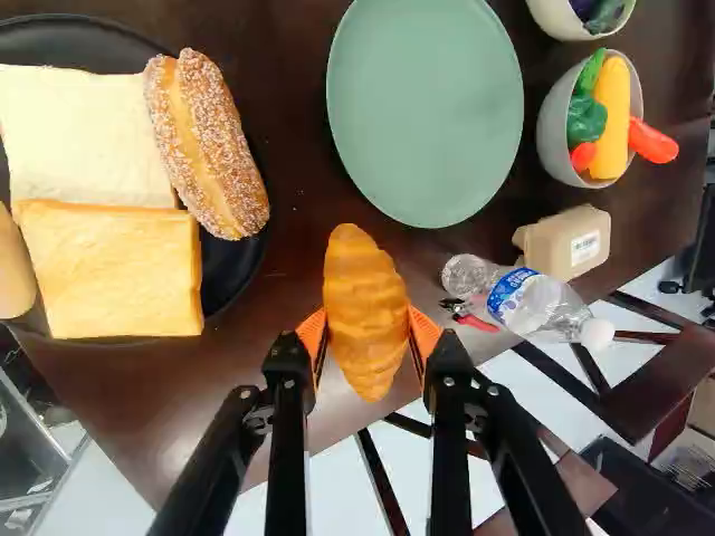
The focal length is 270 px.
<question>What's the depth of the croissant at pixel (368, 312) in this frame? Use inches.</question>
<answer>6.7 in.</answer>
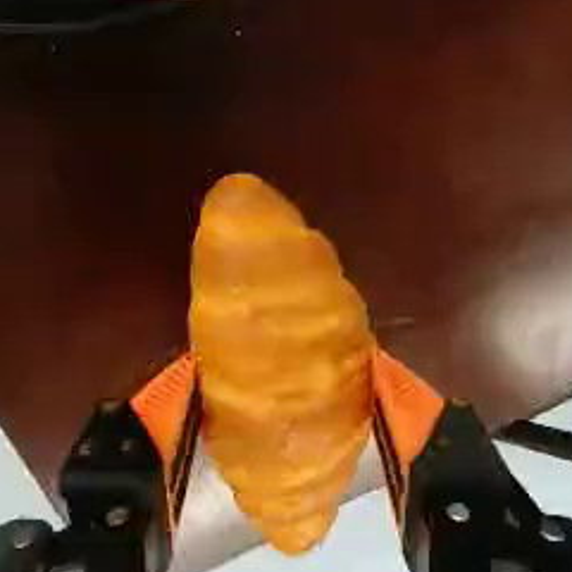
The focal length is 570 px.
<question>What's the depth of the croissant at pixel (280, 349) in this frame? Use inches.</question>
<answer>6.7 in.</answer>
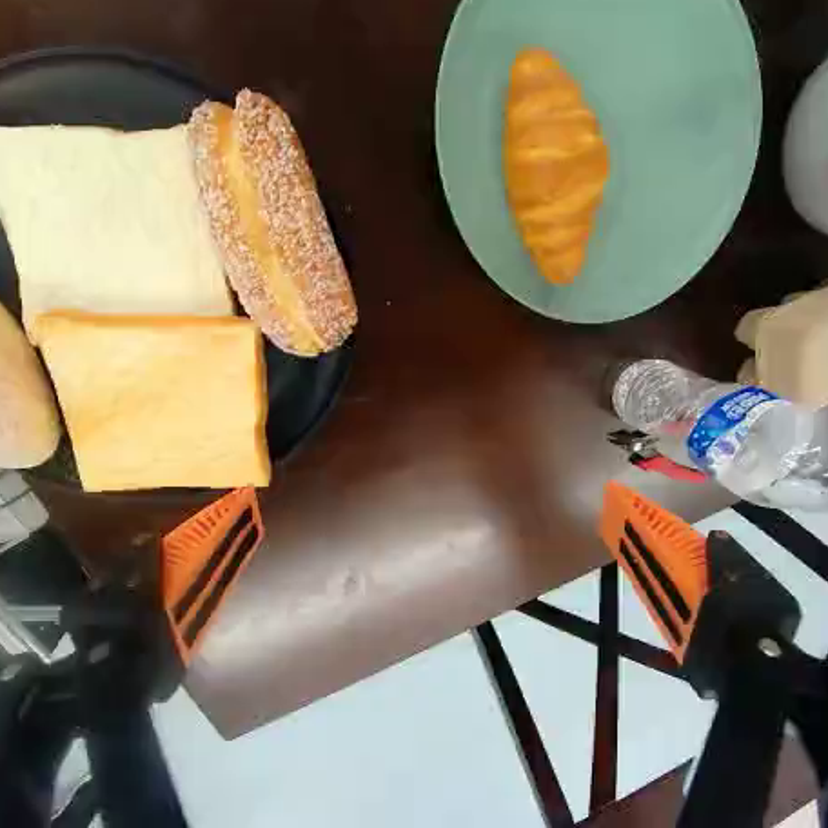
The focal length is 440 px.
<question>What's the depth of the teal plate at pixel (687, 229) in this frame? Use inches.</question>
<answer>13.3 in.</answer>
